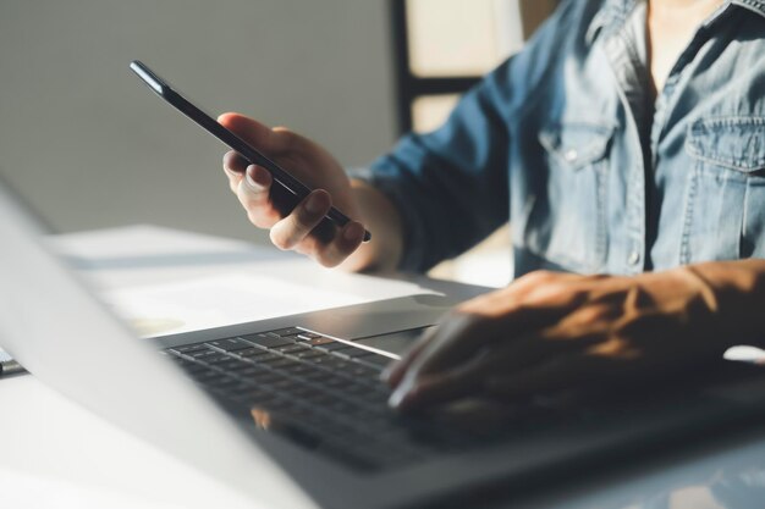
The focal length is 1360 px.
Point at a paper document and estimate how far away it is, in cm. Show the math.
Pixel: (227, 300)
Edges: (108, 303), (420, 291)
Span in pixels = √((420 - 108)² + (303 - 291)²) = 312 px
Physical span ≈ 19.0 cm
Distance = focal length × physical span / span in pixels = 1360 × 19.0 / 312 = 82.8 cm
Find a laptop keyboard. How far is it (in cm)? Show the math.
Pixel: (314, 396)
Edges: (165, 349), (463, 447)
Span in pixels = √((463 - 165)² + (447 - 349)²) = 314 px
Physical span ≈ 12.8 cm
Distance = focal length × physical span / span in pixels = 1360 × 12.8 / 314 = 55.4 cm
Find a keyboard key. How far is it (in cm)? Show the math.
Pixel: (268, 341)
Edges: (242, 337), (293, 342)
Span in pixels = √((293 - 242)² + (342 - 337)²) = 51 px
Physical span ≈ 2.5 cm
Distance = focal length × physical span / span in pixels = 1360 × 2.5 / 51 = 66.7 cm
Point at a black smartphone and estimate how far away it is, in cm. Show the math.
Pixel: (238, 145)
Edges: (131, 62), (368, 241)
Span in pixels = √((368 - 131)² + (241 - 62)²) = 297 px
Physical span ≈ 16.1 cm
Distance = focal length × physical span / span in pixels = 1360 × 16.1 / 297 = 73.7 cm
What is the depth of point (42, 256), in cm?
51.4
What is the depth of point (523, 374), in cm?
52.4
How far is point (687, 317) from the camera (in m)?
0.568
